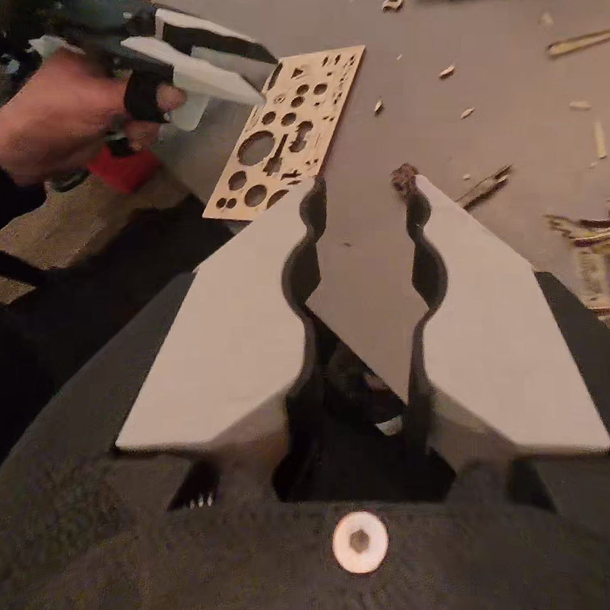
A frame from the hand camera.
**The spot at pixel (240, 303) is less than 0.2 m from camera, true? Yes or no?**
Yes.

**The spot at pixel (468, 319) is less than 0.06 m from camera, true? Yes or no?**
No.

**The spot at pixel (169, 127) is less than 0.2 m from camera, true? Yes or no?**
No.

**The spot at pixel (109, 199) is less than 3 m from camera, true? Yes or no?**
Yes.

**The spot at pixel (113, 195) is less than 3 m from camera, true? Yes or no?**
Yes.

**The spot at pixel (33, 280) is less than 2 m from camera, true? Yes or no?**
Yes.

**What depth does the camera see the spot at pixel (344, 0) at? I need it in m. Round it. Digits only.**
0.38

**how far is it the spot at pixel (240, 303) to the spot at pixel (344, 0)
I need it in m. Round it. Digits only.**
0.40

